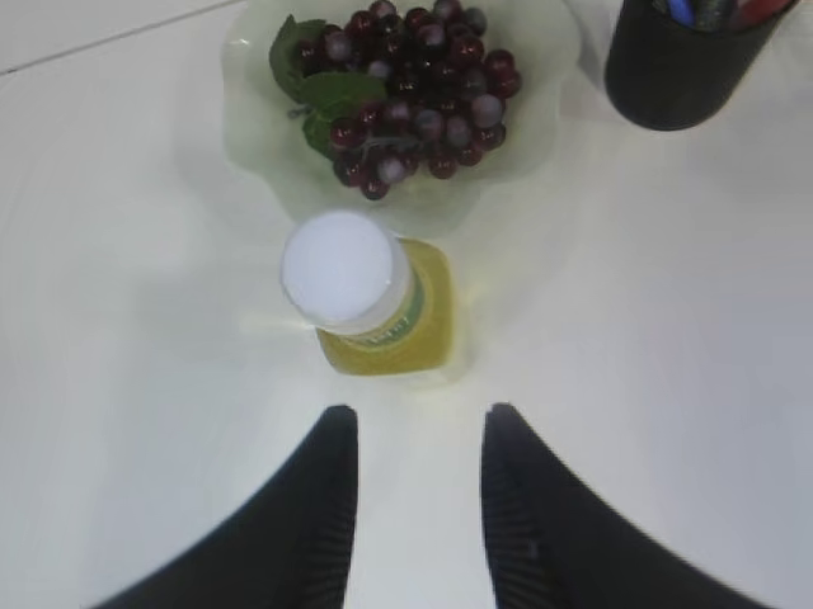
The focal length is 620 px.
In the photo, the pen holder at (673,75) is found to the right of the gripper.
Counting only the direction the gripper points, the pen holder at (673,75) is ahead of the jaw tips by 10 in.
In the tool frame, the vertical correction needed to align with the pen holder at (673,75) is 2 in up.
